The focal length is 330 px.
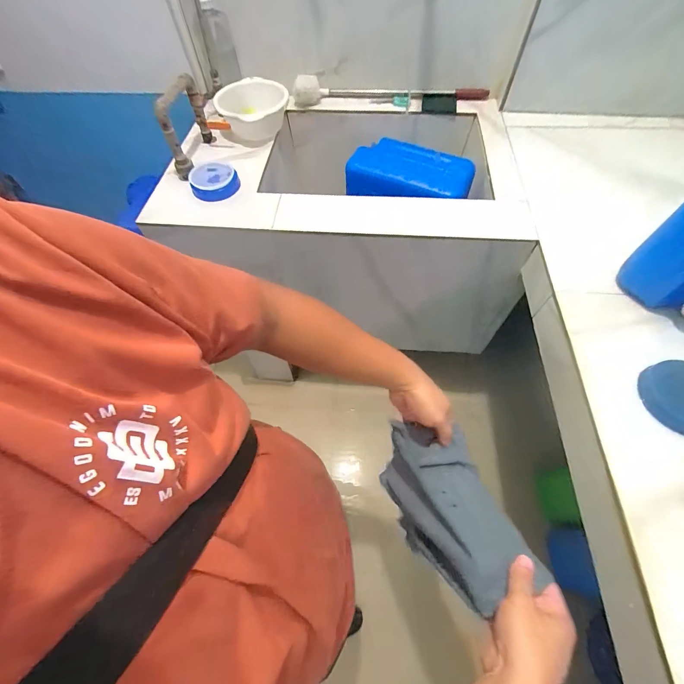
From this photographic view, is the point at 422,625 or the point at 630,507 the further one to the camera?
the point at 422,625

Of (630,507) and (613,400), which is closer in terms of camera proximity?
(630,507)

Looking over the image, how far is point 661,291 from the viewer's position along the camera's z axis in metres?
0.58

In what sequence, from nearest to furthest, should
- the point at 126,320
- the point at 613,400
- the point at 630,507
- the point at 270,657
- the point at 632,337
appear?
the point at 126,320 → the point at 270,657 → the point at 630,507 → the point at 613,400 → the point at 632,337

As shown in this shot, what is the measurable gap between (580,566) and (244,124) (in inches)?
64.40

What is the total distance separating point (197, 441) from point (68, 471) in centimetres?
7.7

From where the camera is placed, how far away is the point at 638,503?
0.46 meters

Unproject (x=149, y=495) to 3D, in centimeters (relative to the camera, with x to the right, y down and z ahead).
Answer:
(-11.1, 8.9, 18.8)

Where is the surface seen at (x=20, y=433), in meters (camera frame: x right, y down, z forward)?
(-0.145, 0.041, 0.147)

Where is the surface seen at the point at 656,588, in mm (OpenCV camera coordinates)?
(403, 317, 419)

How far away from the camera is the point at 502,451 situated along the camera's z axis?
4.290 feet

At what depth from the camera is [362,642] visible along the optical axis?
3.796ft

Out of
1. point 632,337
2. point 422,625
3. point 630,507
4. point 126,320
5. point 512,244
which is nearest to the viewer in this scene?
point 126,320

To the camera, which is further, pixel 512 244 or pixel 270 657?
pixel 512 244

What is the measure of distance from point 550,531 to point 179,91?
173.5 cm

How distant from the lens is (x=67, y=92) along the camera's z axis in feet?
4.04

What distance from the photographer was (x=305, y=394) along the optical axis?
154.1cm

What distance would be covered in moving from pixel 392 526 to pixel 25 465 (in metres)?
1.50

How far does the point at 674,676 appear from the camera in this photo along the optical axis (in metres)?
0.38

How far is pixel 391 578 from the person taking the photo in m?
1.29

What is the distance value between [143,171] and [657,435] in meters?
1.85

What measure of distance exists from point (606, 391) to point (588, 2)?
0.89 meters

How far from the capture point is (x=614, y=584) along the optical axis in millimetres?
451
